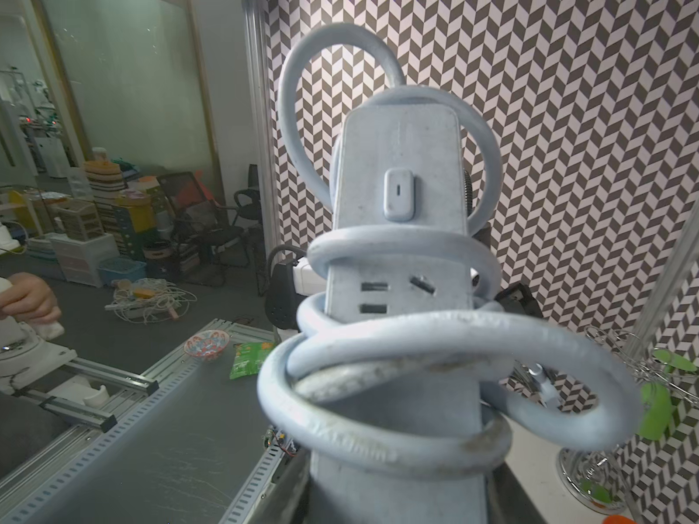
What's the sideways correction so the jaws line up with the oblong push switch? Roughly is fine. 3 mm right
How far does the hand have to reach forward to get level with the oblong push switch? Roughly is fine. 26 mm
